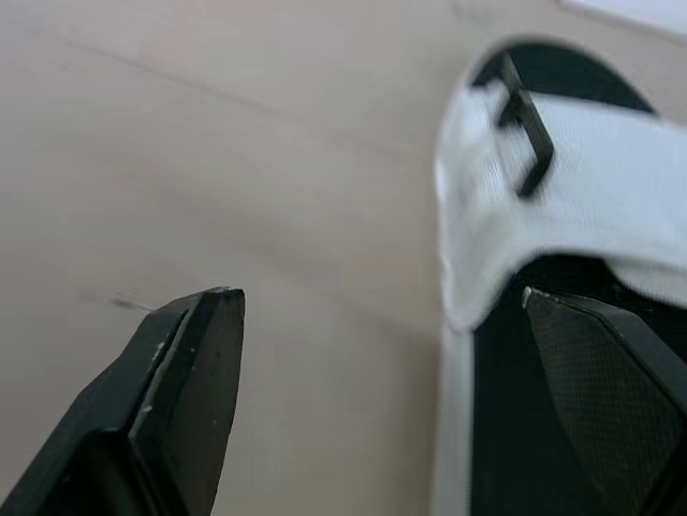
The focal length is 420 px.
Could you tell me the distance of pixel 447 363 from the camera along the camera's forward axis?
0.406 ft

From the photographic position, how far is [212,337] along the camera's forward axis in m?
0.074

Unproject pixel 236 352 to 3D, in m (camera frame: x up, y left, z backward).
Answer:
(-0.020, 0.023, -0.088)

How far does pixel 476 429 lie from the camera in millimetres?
110

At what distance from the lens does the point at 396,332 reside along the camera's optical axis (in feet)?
0.408

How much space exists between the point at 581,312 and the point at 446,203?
0.274 ft

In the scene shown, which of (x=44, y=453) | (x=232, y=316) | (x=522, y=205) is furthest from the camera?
(x=522, y=205)

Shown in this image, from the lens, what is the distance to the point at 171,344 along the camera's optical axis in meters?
0.065

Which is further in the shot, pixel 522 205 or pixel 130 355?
pixel 522 205

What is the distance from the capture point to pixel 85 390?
6.2cm

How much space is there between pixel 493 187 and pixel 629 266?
0.147 feet

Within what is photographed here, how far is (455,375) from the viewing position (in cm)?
12.1

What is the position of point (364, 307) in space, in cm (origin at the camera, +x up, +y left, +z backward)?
(-1.5, -0.6, -12.7)

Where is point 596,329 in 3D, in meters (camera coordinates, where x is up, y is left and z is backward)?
(-0.012, -0.044, -0.073)

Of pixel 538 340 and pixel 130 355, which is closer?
pixel 130 355

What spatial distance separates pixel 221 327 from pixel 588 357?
0.223 feet

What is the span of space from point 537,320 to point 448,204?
6.7 centimetres

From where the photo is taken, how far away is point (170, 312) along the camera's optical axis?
0.247 feet

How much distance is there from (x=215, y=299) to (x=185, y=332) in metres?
0.014

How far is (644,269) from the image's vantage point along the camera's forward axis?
11.9 centimetres

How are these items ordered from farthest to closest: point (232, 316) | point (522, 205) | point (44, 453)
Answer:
point (522, 205) → point (232, 316) → point (44, 453)
